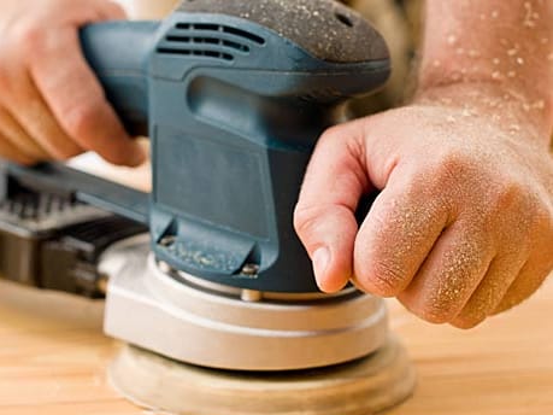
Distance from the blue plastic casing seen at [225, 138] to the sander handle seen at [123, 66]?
Around 0.091 m, point to point.
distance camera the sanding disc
Estimated at 0.680 m.
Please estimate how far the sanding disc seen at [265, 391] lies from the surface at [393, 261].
Approximately 0.103 m.
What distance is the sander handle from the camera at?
0.757 m.
